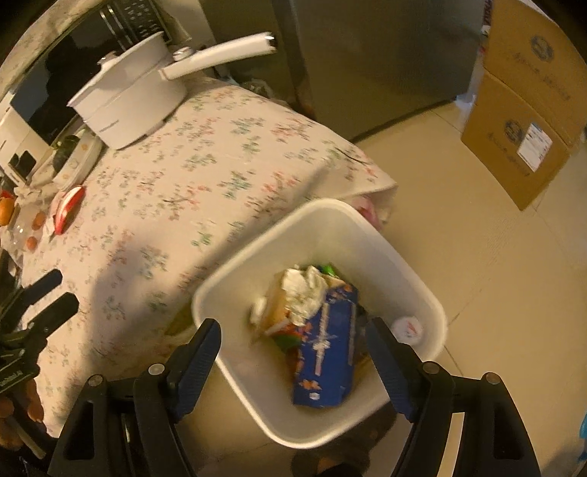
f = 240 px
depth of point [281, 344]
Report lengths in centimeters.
36.8
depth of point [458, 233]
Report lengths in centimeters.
48.6
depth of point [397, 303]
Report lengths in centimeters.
26.4
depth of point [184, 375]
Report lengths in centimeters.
6.6
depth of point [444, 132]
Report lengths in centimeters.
63.6
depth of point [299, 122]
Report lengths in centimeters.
27.8
